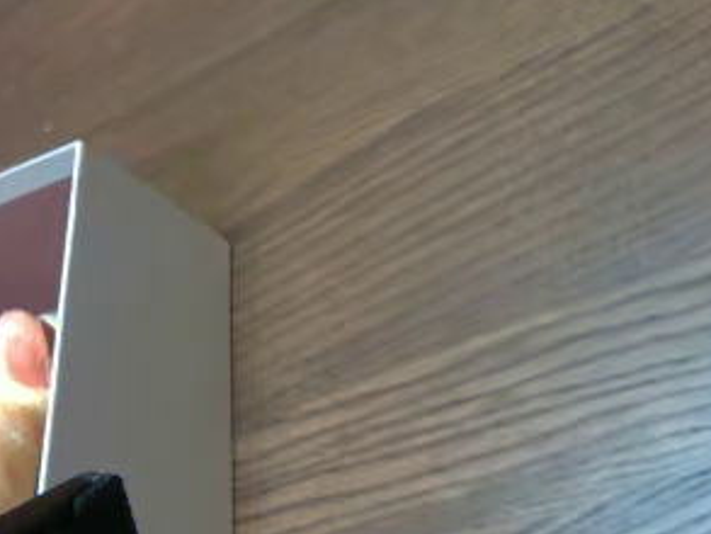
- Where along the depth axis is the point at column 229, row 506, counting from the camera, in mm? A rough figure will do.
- 326 millimetres
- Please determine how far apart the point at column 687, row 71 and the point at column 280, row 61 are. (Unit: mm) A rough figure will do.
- 216 millimetres
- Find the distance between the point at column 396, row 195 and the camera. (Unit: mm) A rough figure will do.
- 352 millimetres
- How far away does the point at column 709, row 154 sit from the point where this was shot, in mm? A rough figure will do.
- 285 millimetres
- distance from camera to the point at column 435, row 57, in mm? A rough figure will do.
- 376 millimetres
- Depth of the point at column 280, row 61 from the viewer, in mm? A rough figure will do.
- 428 millimetres
